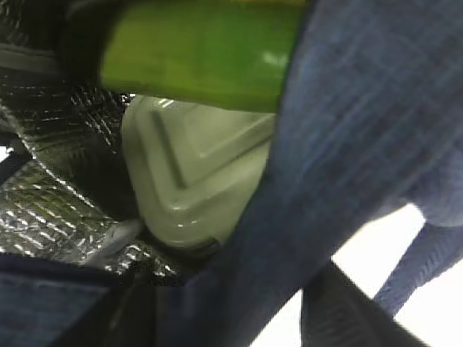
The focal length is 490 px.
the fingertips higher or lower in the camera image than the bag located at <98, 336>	Higher.
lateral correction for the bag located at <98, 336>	Left.
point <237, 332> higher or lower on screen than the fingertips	Lower.
